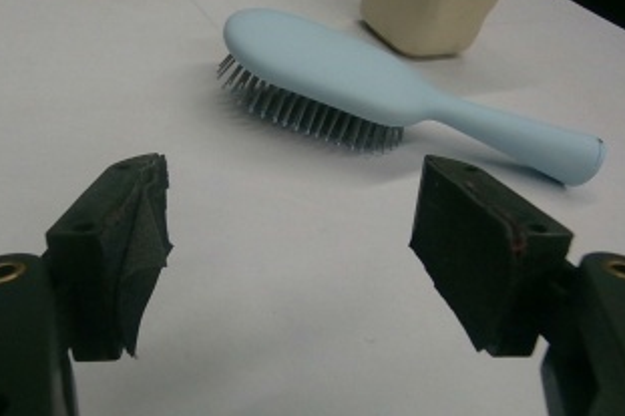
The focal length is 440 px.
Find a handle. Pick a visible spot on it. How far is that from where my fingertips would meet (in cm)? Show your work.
Where the fingertips would meet: pixel (288, 196), depth ≈ 10.8 cm
Handle: pixel (563, 151), depth ≈ 24.7 cm
Ahead = object depth - fingertip depth = 24.7 - 10.8 = 13.9 cm
Right of the fingertips ≈ 16.3 cm
Down from the fingertips ≈ -3.2 cm
Distance = √(ahead² + right² + down²) = √(13.9² + 16.3² + (-3.2)²) = 21.7 cm
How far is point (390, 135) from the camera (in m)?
0.255
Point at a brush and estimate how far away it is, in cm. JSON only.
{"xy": [312, 79], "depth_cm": 21.6}
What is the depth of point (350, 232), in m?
0.203
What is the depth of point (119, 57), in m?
0.264
